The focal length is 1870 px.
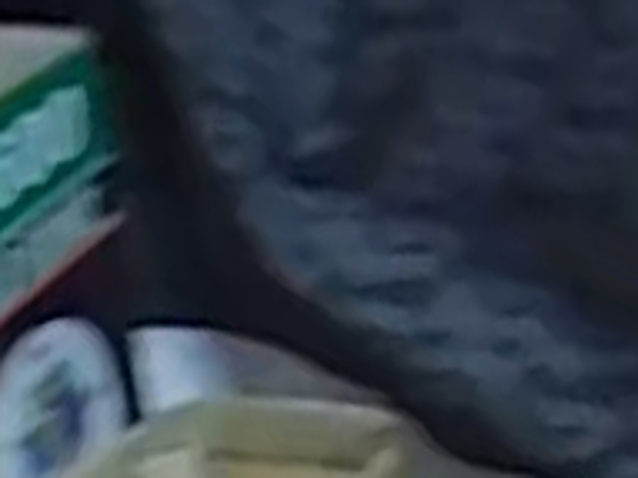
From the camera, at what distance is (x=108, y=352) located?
819 millimetres

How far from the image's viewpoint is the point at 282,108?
1009mm

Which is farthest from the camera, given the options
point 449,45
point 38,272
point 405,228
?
point 405,228

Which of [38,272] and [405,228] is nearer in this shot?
[38,272]

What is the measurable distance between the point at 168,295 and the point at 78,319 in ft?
0.873

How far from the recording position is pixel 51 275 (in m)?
0.764

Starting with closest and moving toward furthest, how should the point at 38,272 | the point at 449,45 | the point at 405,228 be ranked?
the point at 38,272 → the point at 449,45 → the point at 405,228

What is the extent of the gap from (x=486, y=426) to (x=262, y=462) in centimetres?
19.6

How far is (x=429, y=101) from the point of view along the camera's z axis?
96.6cm

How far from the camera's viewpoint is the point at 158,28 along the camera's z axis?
0.982 meters

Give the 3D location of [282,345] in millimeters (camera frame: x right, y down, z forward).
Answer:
(-20, 59, 1034)

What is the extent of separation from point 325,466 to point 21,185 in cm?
18.8

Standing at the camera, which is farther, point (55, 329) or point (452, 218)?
point (452, 218)

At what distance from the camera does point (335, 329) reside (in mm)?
1014

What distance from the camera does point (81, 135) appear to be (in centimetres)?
78.9

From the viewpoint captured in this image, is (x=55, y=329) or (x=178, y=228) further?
(x=178, y=228)

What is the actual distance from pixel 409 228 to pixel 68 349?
0.942 feet

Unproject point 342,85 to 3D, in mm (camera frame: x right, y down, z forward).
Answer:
(12, -81, 997)

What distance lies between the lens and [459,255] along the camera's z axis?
1.011m

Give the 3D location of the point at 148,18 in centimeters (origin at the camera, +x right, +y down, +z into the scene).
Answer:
(-8.8, -11.4, 98.1)

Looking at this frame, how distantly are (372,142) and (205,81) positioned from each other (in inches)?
3.70

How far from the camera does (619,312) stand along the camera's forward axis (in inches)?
37.28

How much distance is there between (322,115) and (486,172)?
10.0 cm
